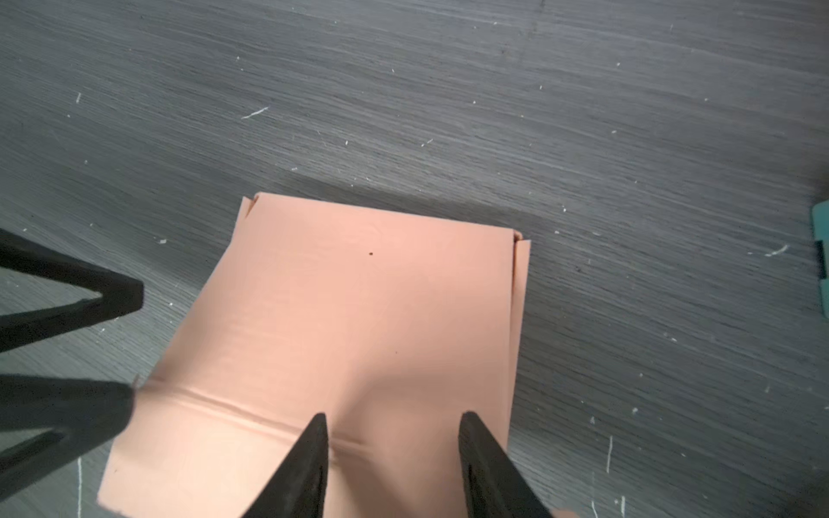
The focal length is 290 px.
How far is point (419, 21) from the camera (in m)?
0.222
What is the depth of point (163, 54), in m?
0.260
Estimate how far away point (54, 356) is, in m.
0.217
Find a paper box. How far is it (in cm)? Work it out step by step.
Location: (355, 314)
Edge pixels: (166, 351), (511, 401)
Size in the image = sqrt((511 - 166)^2 + (401 - 351)^2) = 349 px
Real size: about 13.9 cm
Distance from the camera = focal length * real size / size in the image = 290 * 13.9 / 349 = 11.6 cm
